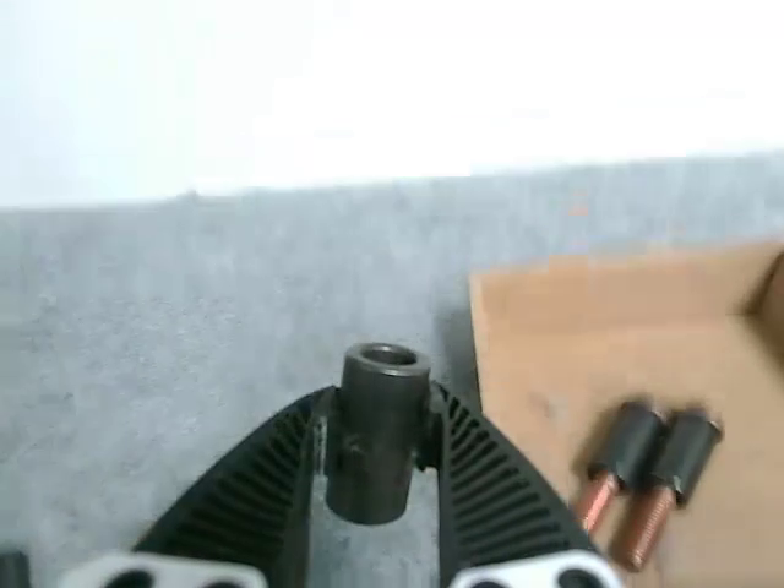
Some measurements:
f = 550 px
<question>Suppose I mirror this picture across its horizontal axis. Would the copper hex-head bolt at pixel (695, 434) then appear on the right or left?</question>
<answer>right</answer>
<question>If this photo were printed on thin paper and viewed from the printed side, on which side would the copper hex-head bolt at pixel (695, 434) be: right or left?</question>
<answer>right</answer>
